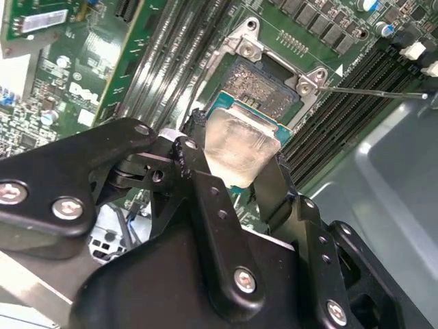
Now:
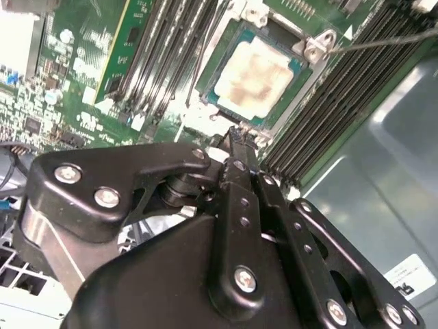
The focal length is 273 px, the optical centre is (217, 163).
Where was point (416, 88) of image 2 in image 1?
[402, 123]
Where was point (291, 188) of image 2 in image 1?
hidden
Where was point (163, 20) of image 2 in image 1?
[159, 51]
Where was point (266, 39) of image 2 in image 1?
[260, 73]
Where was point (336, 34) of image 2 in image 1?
[327, 71]
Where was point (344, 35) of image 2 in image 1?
[335, 72]
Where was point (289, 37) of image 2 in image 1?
[282, 72]
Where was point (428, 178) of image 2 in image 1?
[404, 219]
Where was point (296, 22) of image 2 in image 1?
[289, 58]
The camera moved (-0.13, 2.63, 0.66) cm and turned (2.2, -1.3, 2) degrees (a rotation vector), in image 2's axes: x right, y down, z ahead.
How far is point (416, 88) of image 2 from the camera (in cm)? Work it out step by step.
Match in image 1: (402, 123)
Lens distortion: small
Corrected for the turn = (402, 123) rotated by (-2.2, 1.3, -2) degrees = (409, 127)
Parallax in y = 127 − 88 = 39 px
Pixels from centre = 127 − 163 = -36 px
Depth = (focal length × move down − pixels from centre × move ahead) / parallax = (273 × 2.63 − (-36) × 0.66) / 39 = (717.99 − (-23.76)) / 39 = 741.75 / 39 = 19.0 cm
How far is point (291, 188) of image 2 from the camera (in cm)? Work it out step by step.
Match in image 1: hidden, so can't triangulate
Depth by eye ≈ 22.3 cm
